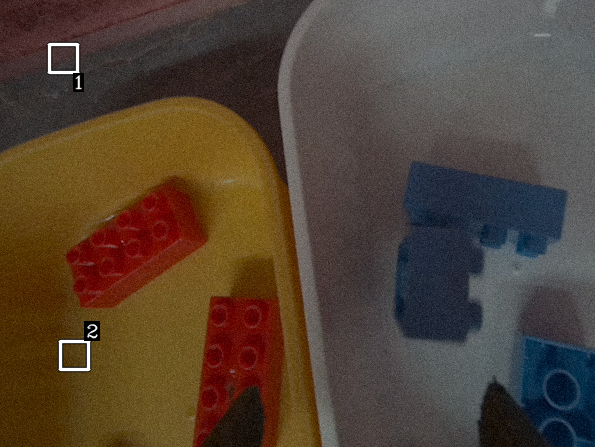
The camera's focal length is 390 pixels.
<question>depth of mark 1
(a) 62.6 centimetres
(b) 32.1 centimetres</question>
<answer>b</answer>
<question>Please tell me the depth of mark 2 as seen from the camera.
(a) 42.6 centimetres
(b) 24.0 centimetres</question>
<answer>b</answer>
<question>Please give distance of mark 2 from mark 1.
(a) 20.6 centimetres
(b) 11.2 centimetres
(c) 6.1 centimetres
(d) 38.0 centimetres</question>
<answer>a</answer>
